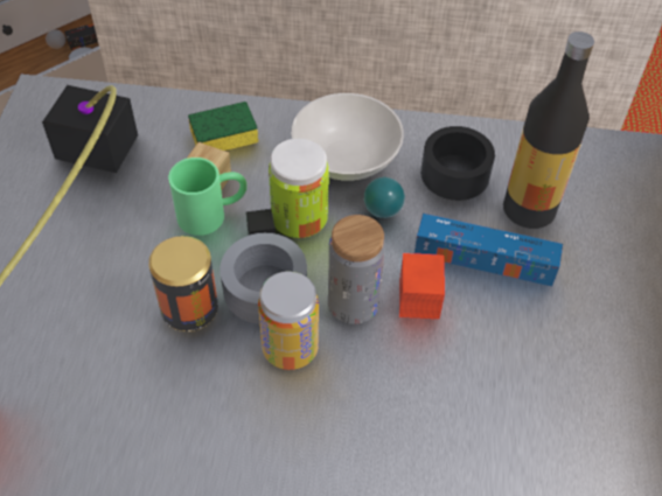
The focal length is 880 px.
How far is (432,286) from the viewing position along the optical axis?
3.588ft

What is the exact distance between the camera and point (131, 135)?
4.249ft

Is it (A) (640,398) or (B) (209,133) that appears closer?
(A) (640,398)

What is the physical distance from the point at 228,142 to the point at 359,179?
206 mm

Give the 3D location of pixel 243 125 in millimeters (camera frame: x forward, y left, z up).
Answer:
(1291, 128, 180)

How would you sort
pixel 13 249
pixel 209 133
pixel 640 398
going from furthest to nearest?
pixel 209 133, pixel 13 249, pixel 640 398

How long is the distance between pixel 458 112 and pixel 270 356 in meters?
0.909

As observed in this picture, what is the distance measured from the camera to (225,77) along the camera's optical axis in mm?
1808

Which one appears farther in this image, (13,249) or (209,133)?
(209,133)

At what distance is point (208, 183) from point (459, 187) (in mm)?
349

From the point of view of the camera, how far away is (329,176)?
4.055 feet

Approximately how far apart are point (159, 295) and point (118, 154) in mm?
292

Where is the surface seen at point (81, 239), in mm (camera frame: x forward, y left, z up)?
(1202, 342, 11)

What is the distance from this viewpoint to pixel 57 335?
1.110 m

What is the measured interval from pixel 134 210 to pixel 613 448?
701 mm

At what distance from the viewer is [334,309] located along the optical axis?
1.114 m

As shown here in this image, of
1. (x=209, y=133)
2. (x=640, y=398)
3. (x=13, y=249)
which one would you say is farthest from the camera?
(x=209, y=133)

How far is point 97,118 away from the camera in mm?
1232

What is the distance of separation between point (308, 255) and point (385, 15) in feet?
2.101

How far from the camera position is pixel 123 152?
128.0 centimetres

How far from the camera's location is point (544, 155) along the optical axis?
1112mm

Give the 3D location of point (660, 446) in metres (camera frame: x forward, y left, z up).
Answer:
(1.032, -0.386, -0.233)
